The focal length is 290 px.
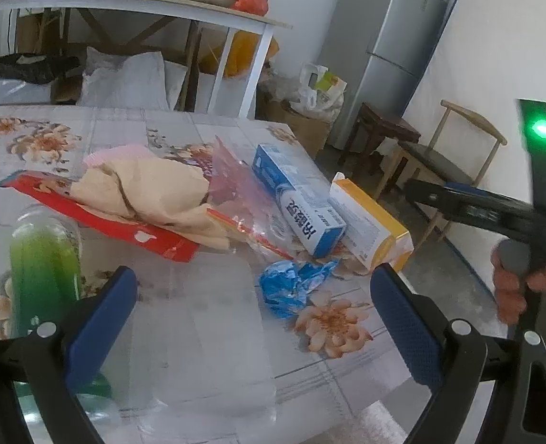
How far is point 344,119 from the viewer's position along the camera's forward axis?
1.853 m

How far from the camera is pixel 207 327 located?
0.236 m

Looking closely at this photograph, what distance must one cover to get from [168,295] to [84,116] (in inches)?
16.63

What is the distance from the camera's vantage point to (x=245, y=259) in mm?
315

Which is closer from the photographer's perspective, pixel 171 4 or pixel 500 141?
pixel 171 4

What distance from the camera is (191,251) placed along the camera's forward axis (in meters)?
0.233

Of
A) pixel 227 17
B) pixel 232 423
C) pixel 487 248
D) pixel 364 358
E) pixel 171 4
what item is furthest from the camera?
pixel 487 248

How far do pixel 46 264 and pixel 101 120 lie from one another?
0.400m

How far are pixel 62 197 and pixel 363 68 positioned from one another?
6.223 feet

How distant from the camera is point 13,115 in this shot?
0.366 metres

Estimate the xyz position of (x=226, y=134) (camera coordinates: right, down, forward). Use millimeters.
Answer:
(-91, -171, 549)

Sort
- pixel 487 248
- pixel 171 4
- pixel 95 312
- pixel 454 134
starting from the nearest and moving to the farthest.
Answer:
pixel 95 312 → pixel 171 4 → pixel 487 248 → pixel 454 134

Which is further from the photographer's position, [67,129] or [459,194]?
[67,129]

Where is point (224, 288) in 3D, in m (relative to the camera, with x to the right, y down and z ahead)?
(-0.046, 0.065, 0.275)

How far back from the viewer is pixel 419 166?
121.0 cm

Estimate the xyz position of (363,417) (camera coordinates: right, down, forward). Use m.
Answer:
(0.081, 0.173, 0.205)

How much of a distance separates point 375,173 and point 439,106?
0.647 m

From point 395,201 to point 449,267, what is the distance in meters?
0.546

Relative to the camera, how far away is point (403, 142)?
1.290 metres

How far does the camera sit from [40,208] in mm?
176

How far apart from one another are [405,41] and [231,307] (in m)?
2.030

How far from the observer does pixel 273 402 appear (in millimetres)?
199

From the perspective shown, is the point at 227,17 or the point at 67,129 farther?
the point at 227,17
